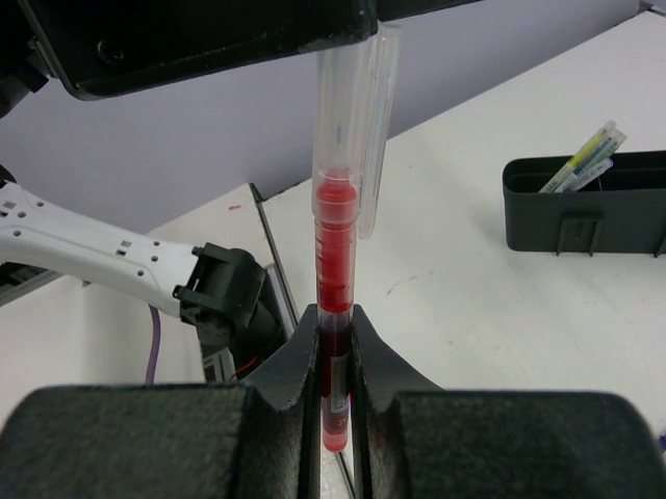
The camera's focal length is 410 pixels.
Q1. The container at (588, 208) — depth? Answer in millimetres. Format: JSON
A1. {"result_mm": 392}

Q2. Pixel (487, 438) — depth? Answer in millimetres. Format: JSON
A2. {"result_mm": 31}

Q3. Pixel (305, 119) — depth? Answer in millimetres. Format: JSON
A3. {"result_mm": 645}

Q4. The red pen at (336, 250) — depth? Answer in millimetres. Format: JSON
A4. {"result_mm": 95}

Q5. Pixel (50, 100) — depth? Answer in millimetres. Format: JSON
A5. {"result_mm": 512}

